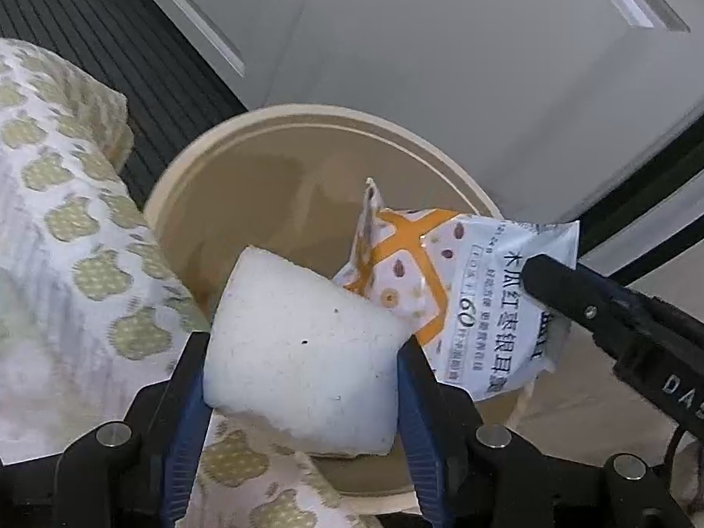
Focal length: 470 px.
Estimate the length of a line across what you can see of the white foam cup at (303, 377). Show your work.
True span: about 4.2 cm
Edge pixels: (275, 441), (343, 288)
Span in pixels = sqrt((343 - 275)^2 + (441 - 288)^2) = 167 px
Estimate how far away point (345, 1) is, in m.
0.56
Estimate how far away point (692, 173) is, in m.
0.33
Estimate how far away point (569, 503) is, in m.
0.06
